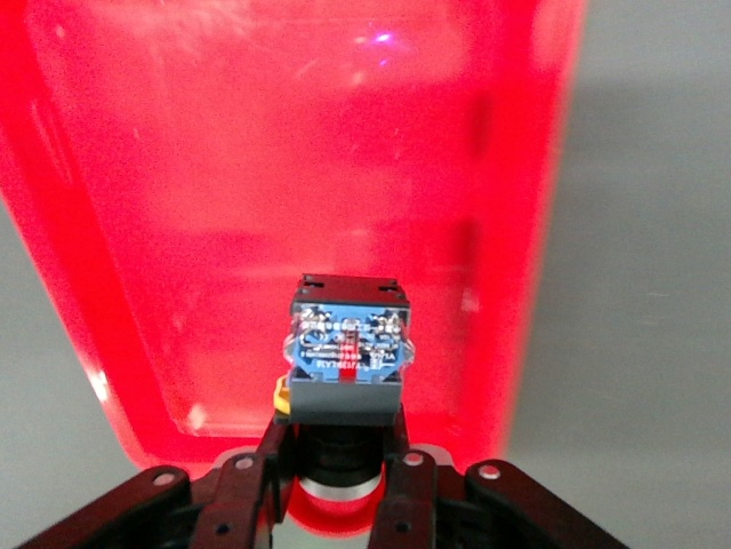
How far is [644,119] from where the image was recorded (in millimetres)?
214

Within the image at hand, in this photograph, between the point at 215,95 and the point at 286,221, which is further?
the point at 286,221

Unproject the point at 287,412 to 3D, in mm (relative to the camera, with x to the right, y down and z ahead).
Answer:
(-27, 43, 144)

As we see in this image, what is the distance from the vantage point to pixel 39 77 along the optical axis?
21.2 cm

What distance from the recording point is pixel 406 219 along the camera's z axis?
0.244 m

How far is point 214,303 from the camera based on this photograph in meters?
0.279

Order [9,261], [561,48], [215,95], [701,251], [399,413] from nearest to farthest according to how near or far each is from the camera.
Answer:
1. [399,413]
2. [561,48]
3. [215,95]
4. [701,251]
5. [9,261]

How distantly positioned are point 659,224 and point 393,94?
0.161 meters

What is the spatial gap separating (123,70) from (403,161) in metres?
0.143

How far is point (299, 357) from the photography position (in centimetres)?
13.3

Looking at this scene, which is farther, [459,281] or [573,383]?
[573,383]

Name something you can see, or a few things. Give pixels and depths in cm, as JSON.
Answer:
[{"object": "red button", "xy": [347, 349], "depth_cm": 13.2}]

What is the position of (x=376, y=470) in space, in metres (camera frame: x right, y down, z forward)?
(0.002, 0.062, 0.144)

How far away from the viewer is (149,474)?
11.0 cm

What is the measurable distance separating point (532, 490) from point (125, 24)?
245 millimetres

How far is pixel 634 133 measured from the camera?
0.217m

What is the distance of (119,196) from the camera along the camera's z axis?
24.4cm

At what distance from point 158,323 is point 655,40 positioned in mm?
312
